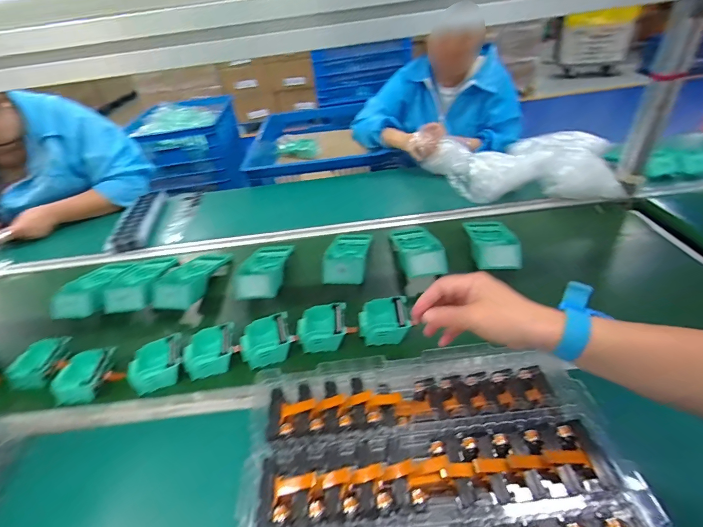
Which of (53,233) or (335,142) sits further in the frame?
(335,142)

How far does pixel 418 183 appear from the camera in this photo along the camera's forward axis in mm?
1144

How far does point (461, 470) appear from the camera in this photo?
361mm

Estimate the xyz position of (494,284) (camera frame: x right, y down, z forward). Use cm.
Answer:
(14.3, 2.1, 36.4)

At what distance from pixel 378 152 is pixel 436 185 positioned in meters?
0.27

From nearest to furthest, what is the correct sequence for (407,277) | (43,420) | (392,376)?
(392,376) < (43,420) < (407,277)

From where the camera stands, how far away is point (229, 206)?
1.40m

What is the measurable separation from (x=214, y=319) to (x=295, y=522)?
45.0cm

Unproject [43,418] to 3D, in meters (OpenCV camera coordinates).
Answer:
(-0.460, 0.231, 0.546)

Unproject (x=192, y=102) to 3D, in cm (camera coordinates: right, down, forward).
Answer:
(-100.1, -101.4, 230.7)

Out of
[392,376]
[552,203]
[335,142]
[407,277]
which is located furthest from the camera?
[335,142]

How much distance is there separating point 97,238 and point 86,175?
196 mm

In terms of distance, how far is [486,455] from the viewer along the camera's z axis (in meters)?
0.38

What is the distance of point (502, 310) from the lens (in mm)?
351

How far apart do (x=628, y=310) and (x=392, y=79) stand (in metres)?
1.04

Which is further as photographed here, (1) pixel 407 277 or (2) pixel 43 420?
(1) pixel 407 277

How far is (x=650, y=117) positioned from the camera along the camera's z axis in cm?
98.7

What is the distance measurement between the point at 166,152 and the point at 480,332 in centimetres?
191.4

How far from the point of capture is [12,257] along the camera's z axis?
3.409 ft

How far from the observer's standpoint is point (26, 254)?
1.05m

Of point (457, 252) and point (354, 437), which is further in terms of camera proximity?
point (457, 252)

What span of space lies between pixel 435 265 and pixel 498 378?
0.989ft

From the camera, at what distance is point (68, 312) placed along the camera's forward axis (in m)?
0.73
